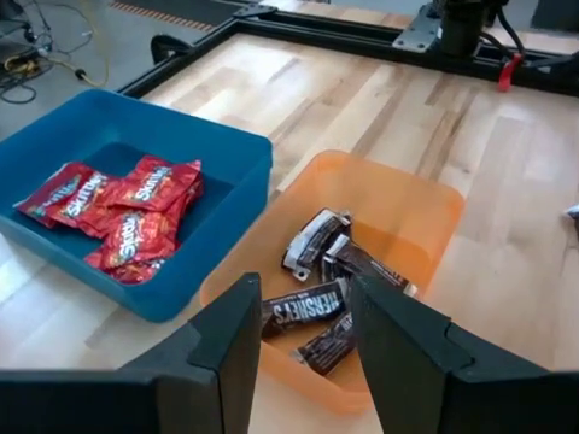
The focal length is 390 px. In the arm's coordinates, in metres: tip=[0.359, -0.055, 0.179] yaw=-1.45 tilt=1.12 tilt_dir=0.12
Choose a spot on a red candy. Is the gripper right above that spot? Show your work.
Red candy: pixel (41, 205)
Spot straight below the gripper: below the picture
Offset right in the picture ≈ -0.247 m
Offset up in the picture ≈ 0.227 m
Picture right, in the arm's axes = (cos(yaw), sin(yaw)) = (cos(-1.45), sin(-1.45)) = (0.121, -0.993)
Picture up, in the arm's axes = (-sin(yaw), cos(yaw)) = (0.993, 0.121)
Move = offset right * picture right + offset up * picture up = -0.247 * (0.121, -0.993) + 0.227 * (0.993, 0.121) = (0.196, 0.273) m
Target = tip + move = (0.359, -0.055) + (0.196, 0.273) = (0.555, 0.218) m
Distance to move = sqrt(0.196^2 + 0.273^2) = 0.336 m
Lined up (within 0.02 m)? 0.336 >= 0.02, so no
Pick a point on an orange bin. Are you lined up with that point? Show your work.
Orange bin: pixel (405, 209)
Spot straight below the gripper: below the picture
Offset right in the picture ≈ 0.106 m
Offset up in the picture ≈ 0.184 m
Picture right, in the arm's axes = (cos(yaw), sin(yaw)) = (cos(-1.45), sin(-1.45)) = (0.121, -0.993)
Picture up, in the arm's axes = (-sin(yaw), cos(yaw)) = (0.993, 0.121)
Move = offset right * picture right + offset up * picture up = 0.106 * (0.121, -0.993) + 0.184 * (0.993, 0.121) = (0.196, -0.083) m
Target = tip + move = (0.359, -0.055) + (0.196, -0.083) = (0.555, -0.138) m
Distance to move = sqrt(0.196^2 + (-0.083)^2) = 0.213 m
Lined up (within 0.02 m)? 0.213 >= 0.02, so no
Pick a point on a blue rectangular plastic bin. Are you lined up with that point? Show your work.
Blue rectangular plastic bin: pixel (107, 128)
Spot straight below the gripper: below the picture
Offset right in the picture ≈ -0.210 m
Offset up in the picture ≈ 0.351 m
Picture right, in the arm's axes = (cos(yaw), sin(yaw)) = (cos(-1.45), sin(-1.45)) = (0.121, -0.993)
Picture up, in the arm's axes = (-sin(yaw), cos(yaw)) = (0.993, 0.121)
Move = offset right * picture right + offset up * picture up = -0.210 * (0.121, -0.993) + 0.351 * (0.993, 0.121) = (0.323, 0.251) m
Target = tip + move = (0.359, -0.055) + (0.323, 0.251) = (0.682, 0.196) m
Distance to move = sqrt(0.323^2 + 0.251^2) = 0.409 m
Lined up (within 0.02 m)? 0.409 >= 0.02, so no
